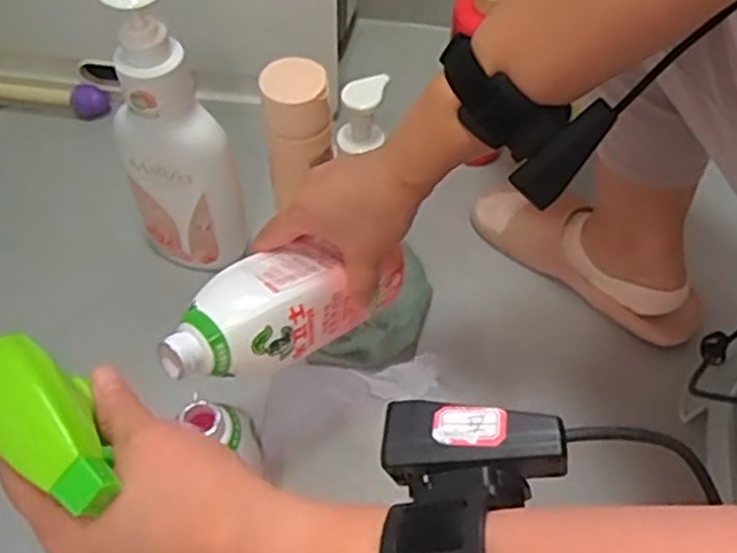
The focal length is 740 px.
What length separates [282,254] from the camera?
50.5 centimetres

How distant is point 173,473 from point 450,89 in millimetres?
252

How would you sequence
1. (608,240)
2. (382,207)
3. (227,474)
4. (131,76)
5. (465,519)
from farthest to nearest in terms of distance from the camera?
(608,240)
(131,76)
(382,207)
(227,474)
(465,519)

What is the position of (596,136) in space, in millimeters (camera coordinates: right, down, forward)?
(131, -80, 417)

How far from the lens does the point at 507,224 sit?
29.81 inches

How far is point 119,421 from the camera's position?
311mm

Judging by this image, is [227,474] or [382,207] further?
[382,207]

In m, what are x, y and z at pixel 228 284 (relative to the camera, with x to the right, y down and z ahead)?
(-0.091, 0.005, 0.485)

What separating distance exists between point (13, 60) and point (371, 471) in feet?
2.129

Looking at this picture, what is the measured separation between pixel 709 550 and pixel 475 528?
6.9cm

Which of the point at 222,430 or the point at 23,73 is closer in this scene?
the point at 222,430

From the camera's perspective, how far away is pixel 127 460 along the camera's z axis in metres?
0.288

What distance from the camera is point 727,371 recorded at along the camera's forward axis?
0.611 metres

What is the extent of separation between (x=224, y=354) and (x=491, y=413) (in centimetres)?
21.7

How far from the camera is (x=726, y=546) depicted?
0.201m

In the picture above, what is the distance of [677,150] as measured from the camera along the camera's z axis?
22.57 inches

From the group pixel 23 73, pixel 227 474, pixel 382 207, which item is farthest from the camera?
pixel 23 73

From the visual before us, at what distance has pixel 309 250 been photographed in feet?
1.696

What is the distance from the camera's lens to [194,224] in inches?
27.40

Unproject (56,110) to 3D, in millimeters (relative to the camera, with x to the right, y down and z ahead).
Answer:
(-380, -202, 907)

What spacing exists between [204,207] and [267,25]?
0.834 feet

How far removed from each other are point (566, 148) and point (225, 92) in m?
0.553

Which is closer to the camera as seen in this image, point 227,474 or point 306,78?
point 227,474
